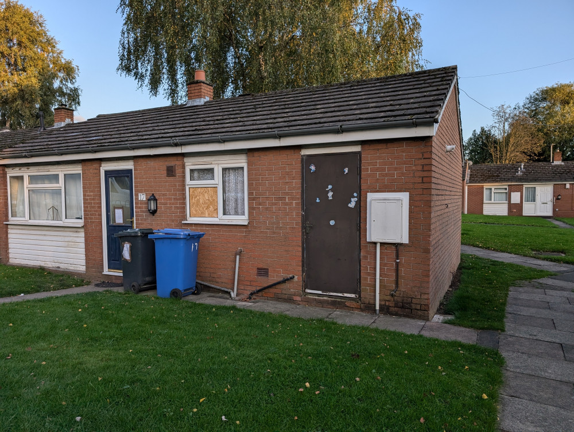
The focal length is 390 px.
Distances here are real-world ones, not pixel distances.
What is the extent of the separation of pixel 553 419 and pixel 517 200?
35081 millimetres

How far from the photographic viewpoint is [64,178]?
9.98 meters

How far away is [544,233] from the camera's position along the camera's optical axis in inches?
712

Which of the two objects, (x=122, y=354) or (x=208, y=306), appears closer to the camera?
(x=122, y=354)

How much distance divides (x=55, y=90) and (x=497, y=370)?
3354 cm

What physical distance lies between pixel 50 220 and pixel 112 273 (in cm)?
283

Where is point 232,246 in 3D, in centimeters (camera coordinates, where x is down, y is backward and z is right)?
(60, -775, -109)

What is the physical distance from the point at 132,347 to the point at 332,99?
233 inches

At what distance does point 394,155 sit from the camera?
20.1 ft

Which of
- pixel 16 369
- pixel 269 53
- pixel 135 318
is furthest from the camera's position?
pixel 269 53

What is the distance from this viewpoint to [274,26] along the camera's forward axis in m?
15.1

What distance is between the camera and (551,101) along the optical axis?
50125 mm

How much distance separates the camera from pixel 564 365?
4344 millimetres

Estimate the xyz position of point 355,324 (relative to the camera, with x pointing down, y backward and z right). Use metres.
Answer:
(1.59, -5.73, 1.01)

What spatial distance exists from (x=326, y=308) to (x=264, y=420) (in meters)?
3.71

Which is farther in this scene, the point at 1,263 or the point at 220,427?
the point at 1,263

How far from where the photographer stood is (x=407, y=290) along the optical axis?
608 centimetres

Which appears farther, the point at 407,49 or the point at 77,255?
the point at 407,49

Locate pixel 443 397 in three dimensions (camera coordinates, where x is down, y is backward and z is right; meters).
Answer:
(1.63, -3.50, 1.40)

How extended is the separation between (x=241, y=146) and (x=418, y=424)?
5568 mm

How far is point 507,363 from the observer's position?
4398mm

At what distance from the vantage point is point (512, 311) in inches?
256

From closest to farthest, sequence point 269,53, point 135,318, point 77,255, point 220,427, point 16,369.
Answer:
point 220,427 < point 16,369 < point 135,318 < point 77,255 < point 269,53
